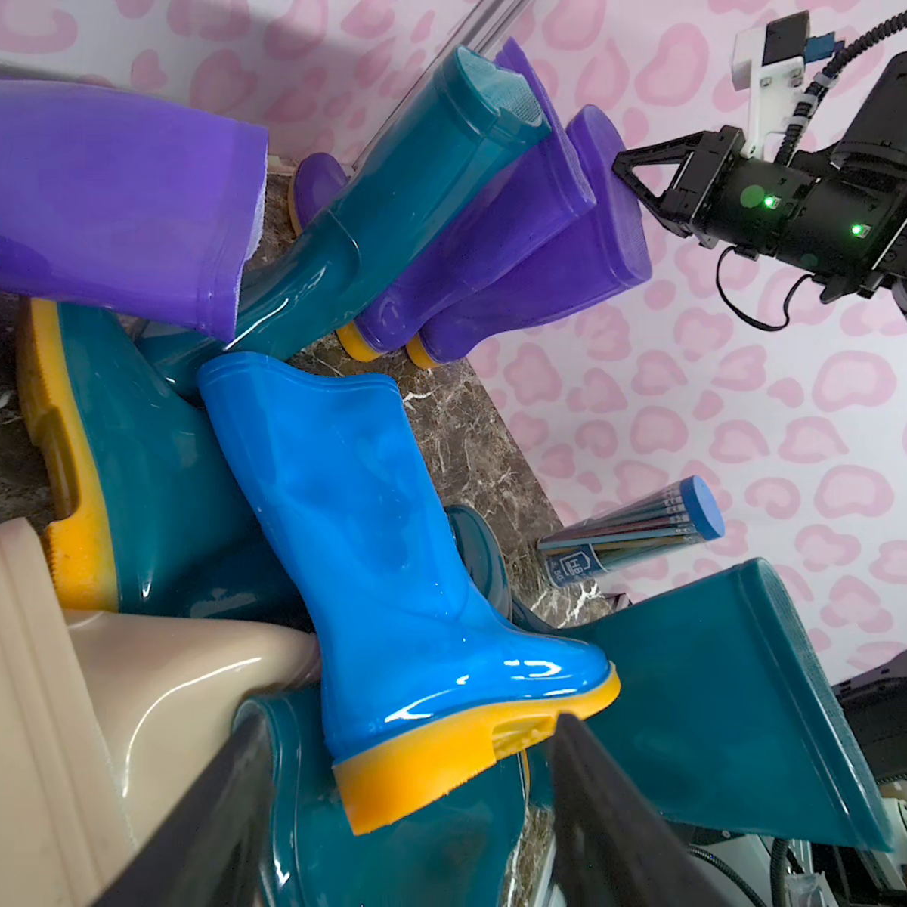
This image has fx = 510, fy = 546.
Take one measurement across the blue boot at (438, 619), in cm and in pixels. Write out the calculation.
True size: about 26.4 cm
Edge pixels: (355, 377), (489, 767)
Apparent size = sqrt((489 - 355)^2 + (767 - 377)^2) = 412 px
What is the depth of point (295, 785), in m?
0.23
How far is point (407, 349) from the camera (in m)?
0.63
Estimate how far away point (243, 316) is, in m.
0.38
